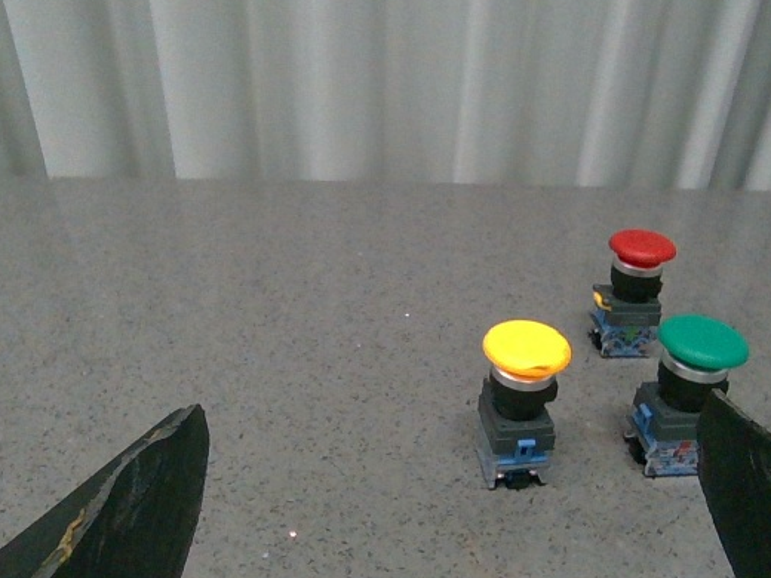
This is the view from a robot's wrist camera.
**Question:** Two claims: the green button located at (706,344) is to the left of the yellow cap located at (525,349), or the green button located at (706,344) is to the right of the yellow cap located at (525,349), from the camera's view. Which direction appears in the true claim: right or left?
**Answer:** right

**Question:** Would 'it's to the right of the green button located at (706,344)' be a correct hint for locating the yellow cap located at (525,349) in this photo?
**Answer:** no

